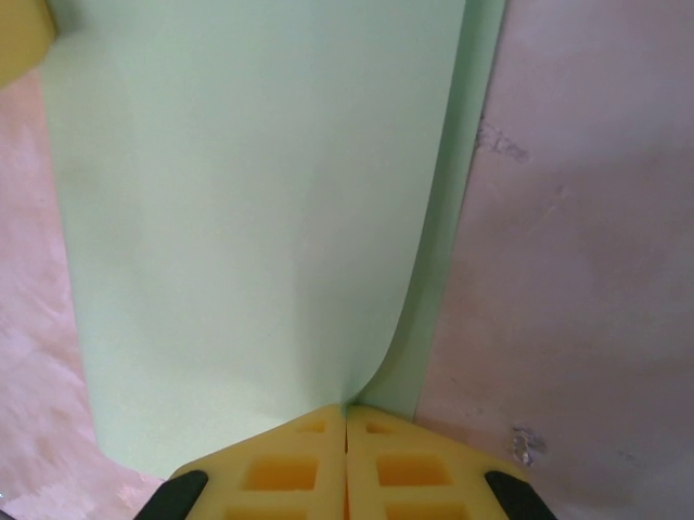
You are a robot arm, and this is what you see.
Exercise: find the lateral displacement from the fingertips to the paper located at x=240, y=217. Roughly is fine.
Answer:
2 cm to the left
In the approach direction, what's the distance between the fingertips and the paper located at x=240, y=217? Roughly is fine.
Answer:
1 cm
Using the camera on my hand, how far up or down is the paper located at x=240, y=217 from where I point? Roughly is fine.
Answer:
4 cm up
